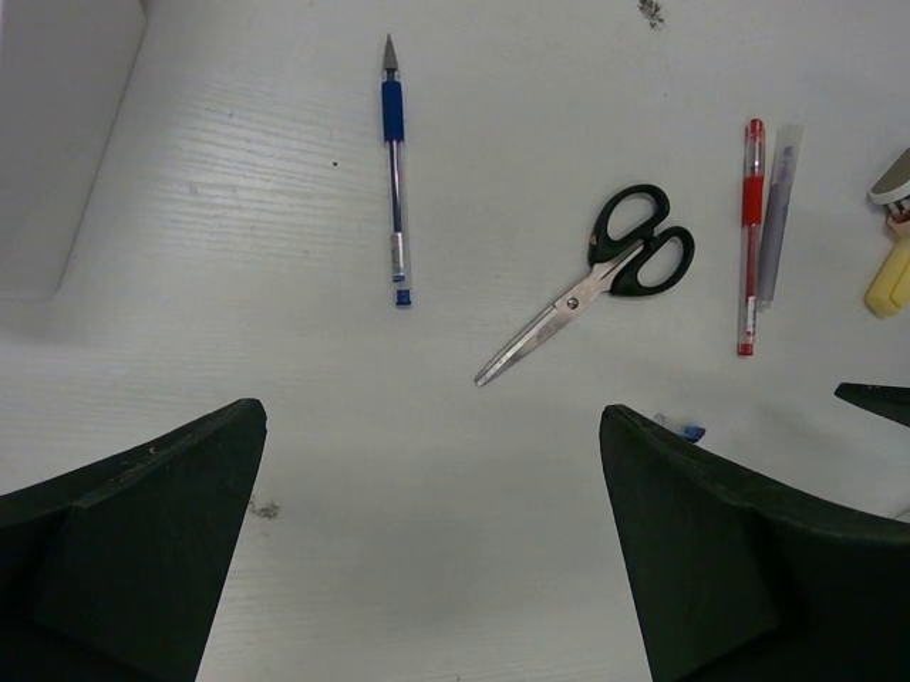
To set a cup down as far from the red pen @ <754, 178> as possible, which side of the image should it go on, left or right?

left

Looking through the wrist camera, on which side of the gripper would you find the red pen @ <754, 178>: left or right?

right

